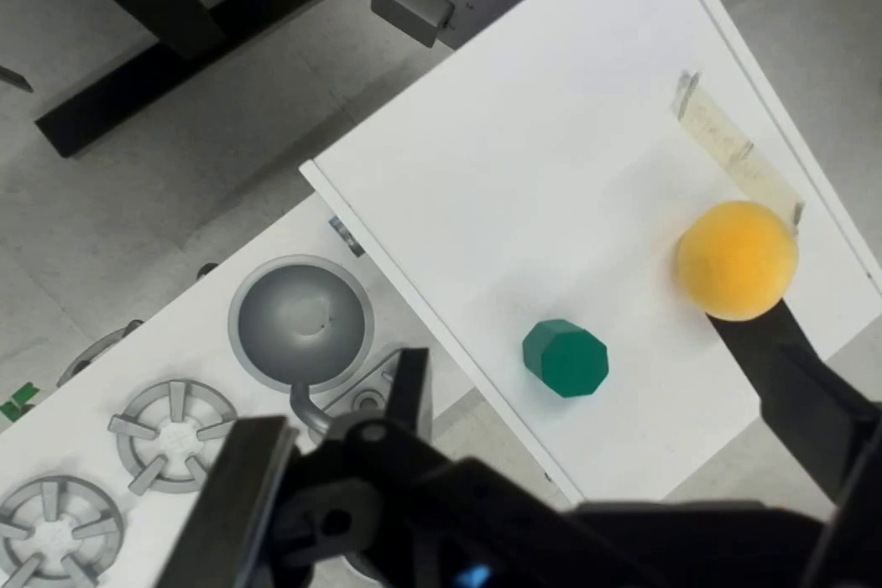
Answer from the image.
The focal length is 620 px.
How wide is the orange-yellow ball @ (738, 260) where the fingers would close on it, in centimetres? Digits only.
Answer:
6
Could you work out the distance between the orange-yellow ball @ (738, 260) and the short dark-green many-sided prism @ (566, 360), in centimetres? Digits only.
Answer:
10
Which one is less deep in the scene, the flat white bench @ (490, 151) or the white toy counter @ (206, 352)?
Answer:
flat white bench
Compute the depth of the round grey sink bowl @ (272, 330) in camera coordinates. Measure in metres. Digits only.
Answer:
0.72
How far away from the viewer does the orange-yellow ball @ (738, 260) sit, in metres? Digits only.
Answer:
0.32
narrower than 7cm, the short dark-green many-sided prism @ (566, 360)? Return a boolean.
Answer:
True
